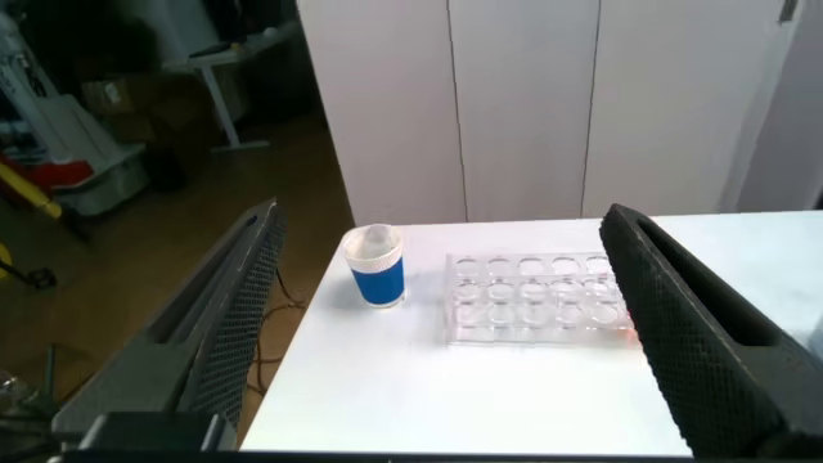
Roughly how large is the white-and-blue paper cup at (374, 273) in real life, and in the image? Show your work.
Real size ≈ 10.7 cm
Edges: (371, 225), (376, 306)
Apparent size = √((376 - 371)² + (306 - 225)²) = 81 px
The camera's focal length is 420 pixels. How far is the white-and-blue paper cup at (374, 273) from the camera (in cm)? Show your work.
Distance = focal length · real size / apparent size = 420 · 10.7 / 81 = 55.5 cm
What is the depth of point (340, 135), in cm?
127.6
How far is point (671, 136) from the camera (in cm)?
107.0
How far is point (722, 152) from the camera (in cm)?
98.9
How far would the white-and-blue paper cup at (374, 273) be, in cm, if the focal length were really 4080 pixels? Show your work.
Distance = focal length · real size / apparent size = 4080 · 10.7 / 81 = 539.0 cm
